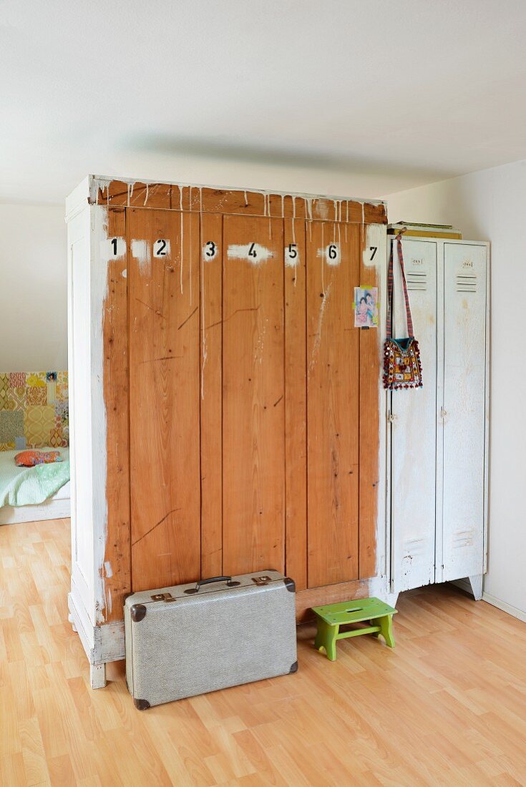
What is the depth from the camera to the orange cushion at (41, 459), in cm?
556.2
